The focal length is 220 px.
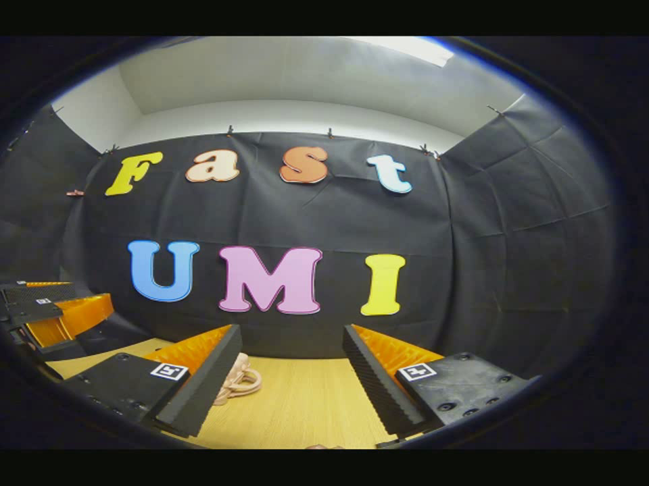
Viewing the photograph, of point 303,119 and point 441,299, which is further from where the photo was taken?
point 303,119

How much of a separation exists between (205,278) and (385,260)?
2.394 feet

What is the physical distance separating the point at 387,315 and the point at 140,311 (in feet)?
3.424

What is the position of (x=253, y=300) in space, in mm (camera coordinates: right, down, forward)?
(-259, 246, 741)

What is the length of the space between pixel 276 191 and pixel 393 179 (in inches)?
22.25

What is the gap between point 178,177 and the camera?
2.457 ft

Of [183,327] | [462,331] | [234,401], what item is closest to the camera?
[234,401]

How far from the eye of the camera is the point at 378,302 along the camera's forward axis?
2.743ft

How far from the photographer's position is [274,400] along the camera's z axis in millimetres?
497

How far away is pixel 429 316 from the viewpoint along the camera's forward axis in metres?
0.882

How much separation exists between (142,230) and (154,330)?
49.1cm

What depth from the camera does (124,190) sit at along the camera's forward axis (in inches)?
25.81

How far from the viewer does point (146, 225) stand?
66.2 cm

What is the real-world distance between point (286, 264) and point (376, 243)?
382 mm

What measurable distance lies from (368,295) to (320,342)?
29.0 centimetres

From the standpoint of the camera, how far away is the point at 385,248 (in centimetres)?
88.4

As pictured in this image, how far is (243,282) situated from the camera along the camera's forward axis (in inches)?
29.28

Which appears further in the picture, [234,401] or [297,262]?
[297,262]

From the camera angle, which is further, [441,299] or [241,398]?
[441,299]

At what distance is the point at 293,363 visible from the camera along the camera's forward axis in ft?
2.664

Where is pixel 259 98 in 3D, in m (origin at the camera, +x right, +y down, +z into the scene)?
(-0.589, -1.703, 1.651)

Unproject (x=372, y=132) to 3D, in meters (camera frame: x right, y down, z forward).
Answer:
(0.488, -1.173, 1.751)

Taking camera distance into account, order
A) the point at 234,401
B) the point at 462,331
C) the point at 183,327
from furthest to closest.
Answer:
the point at 462,331 → the point at 183,327 → the point at 234,401
